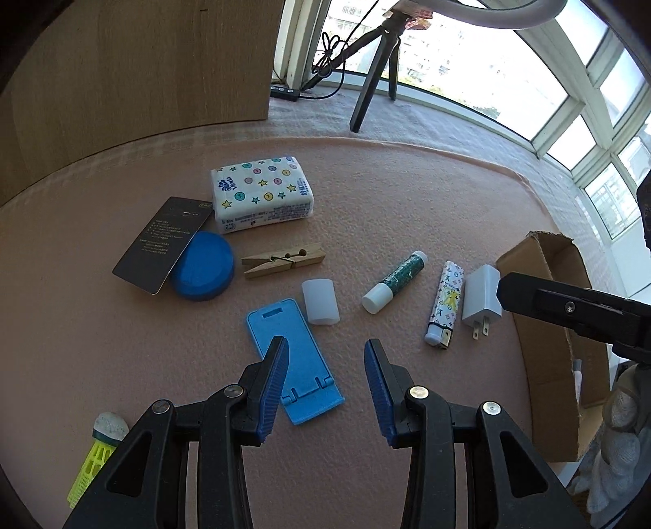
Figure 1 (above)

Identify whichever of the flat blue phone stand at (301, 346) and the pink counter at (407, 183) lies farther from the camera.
pink counter
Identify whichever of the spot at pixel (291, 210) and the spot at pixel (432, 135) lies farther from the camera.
spot at pixel (432, 135)
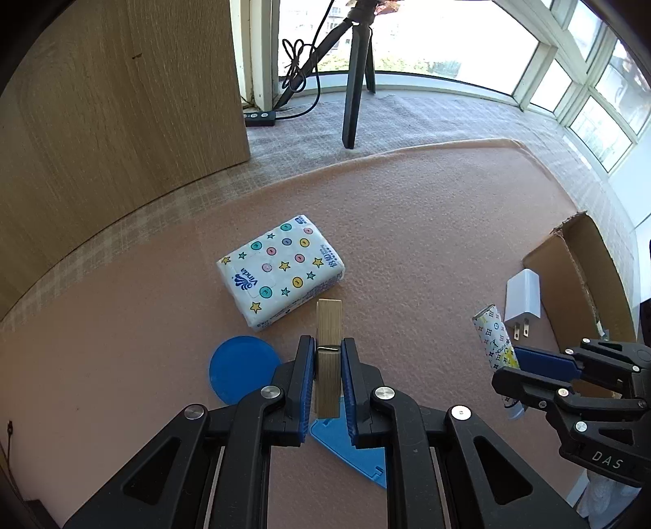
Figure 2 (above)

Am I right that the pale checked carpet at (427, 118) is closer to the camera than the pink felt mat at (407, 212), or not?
No.
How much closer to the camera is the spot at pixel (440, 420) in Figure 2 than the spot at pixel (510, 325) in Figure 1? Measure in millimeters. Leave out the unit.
146
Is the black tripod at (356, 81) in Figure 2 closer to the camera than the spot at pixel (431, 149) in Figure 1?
Yes.
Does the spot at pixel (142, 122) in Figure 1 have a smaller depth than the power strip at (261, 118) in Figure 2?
Yes.
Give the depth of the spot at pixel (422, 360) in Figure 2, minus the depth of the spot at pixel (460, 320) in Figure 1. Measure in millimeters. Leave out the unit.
-27
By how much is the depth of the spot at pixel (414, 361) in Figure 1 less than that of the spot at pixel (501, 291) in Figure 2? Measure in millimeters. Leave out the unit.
31
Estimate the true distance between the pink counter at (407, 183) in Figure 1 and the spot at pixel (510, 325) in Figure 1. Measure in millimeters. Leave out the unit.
196
